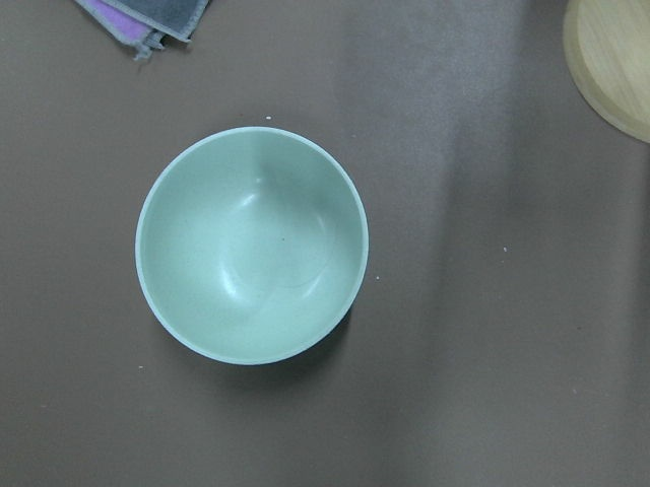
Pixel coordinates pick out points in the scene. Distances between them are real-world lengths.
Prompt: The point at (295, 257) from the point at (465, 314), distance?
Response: 11.5 cm

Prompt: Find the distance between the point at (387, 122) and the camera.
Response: 31.8 cm

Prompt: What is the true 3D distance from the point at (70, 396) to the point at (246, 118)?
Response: 22.8 cm

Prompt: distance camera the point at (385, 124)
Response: 31.8 cm

